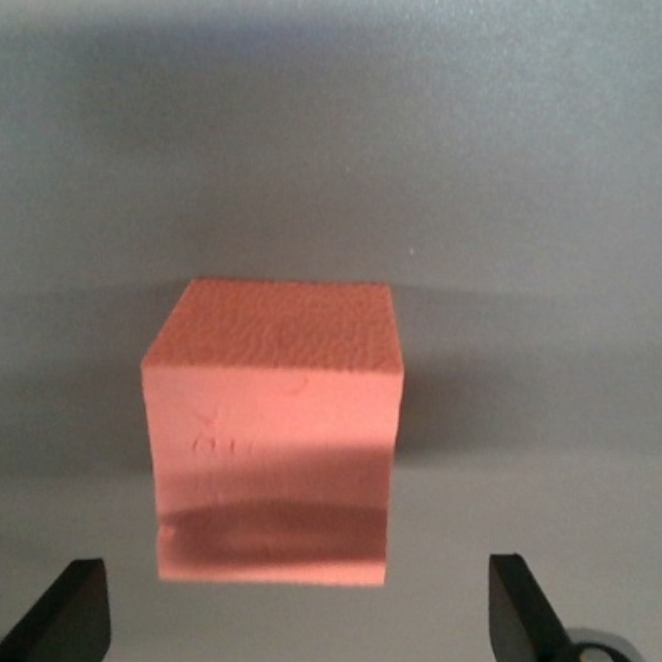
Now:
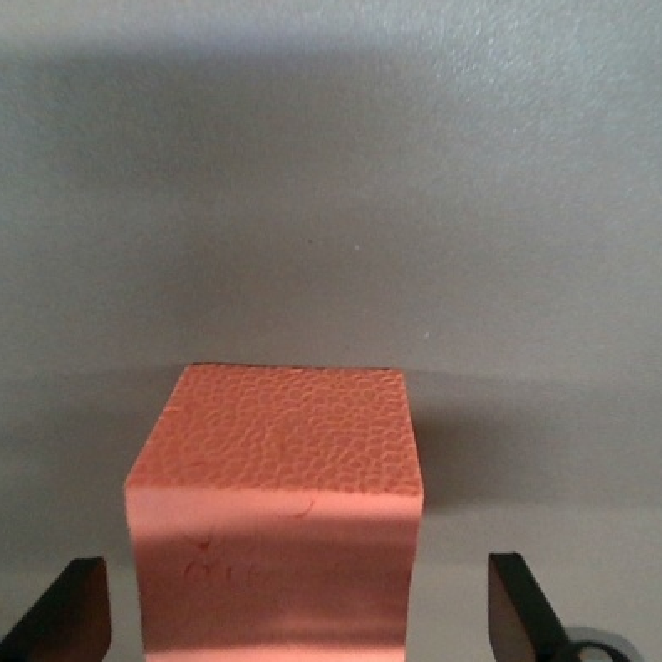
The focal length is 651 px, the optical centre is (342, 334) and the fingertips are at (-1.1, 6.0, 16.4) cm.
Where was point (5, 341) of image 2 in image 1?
[26, 257]
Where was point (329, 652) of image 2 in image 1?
[322, 523]
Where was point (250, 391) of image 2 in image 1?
[250, 298]
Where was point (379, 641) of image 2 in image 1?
[367, 516]
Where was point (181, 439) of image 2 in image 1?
[190, 332]
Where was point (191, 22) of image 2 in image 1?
out of view
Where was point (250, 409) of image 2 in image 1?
[251, 311]
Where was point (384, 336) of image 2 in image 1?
[373, 252]
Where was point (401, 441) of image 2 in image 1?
[386, 336]
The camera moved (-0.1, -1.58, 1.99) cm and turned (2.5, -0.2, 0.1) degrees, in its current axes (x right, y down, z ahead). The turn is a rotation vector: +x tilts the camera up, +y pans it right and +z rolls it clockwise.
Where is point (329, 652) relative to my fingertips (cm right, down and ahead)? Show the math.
Match in image 1: (322, 523)
Lens distortion: small
Without the rotation = (322, 523) rotated by (-2.5, 0.2, -0.1) degrees = (324, 554)
Shift in y = 554 − 652 = -98 px
Pixels from centre = 554 − 334 = 220 px
Depth = (focal length × move down − pixels from centre × move ahead) ÷ shift = (651 × (-1.58) − 220 × 1.99) ÷ (-98) = (-1028.58 − 437.8) ÷ (-98) = -1466.38 ÷ (-98) = 15.0 cm
Right of the camera = (x − centre x) × depth ÷ focal length = (329 − 342) × 15.0 ÷ 651 = -0.3 cm
Down from the camera = (y − centre y) × depth ÷ focal length = (652 − 334) × 15.0 ÷ 651 = 7.3 cm
Offset = (right, down, depth) − fingertips = (-0.3, 7.3, 15.0) − (-1.1, 6.0, 16.4) = (0.8, 1.3, -1.4) cm
If I closed now, would that point be between the fingertips? maybe
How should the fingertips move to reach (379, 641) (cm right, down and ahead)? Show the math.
Match in image 1: (367, 516)
Lens distortion: small
Without the rotation = (367, 516) rotated by (-2.5, 0.2, -0.1) degrees = (370, 547)
Shift in y = 547 − 641 = -94 px
Pixels from centre = 547 − 334 = 213 px
Depth = (focal length × move down − pixels from centre × move ahead) ÷ shift = (651 × (-1.58) − 213 × 1.99) ÷ (-94) = (-1028.58 − 423.87) ÷ (-94) = -1452.45 ÷ (-94) = 15.5 cm
Right of the camera = (x − centre x) × depth ÷ focal length = (379 − 342) × 15.5 ÷ 651 = 0.9 cm
Down from the camera = (y − centre y) × depth ÷ focal length = (641 − 334) × 15.5 ÷ 651 = 7.3 cm
Offset = (right, down, depth) − fingertips = (0.9, 7.3, 15.5) − (-1.1, 6.0, 16.4) = (2.0, 1.3, -0.9) cm
If I closed now, would that point be between the fingertips? maybe
